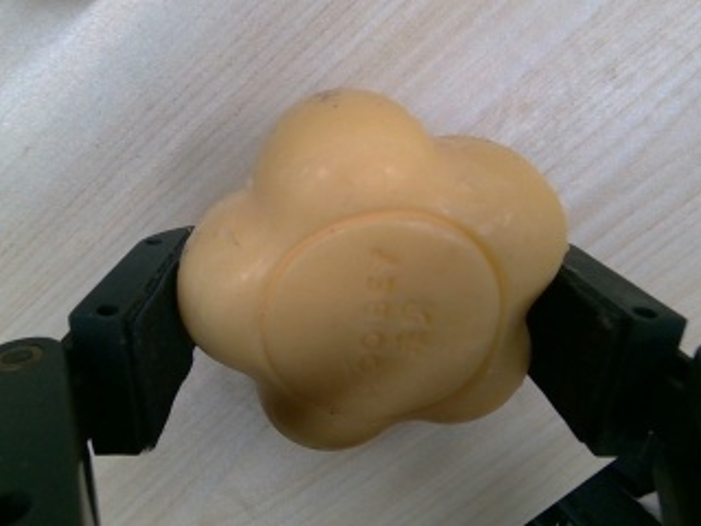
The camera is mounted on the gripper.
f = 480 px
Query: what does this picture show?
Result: a yellowish-orange, flower-shaped object with rounded lobes and raised lettering is held between two black gripper jaws above a pale wood-grain surface.
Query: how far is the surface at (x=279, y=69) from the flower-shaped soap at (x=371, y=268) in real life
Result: ~0.067 metres.
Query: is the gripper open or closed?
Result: it's partly open, closed around the object it's holding.
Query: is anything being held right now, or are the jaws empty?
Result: something is being held between the two jaws.
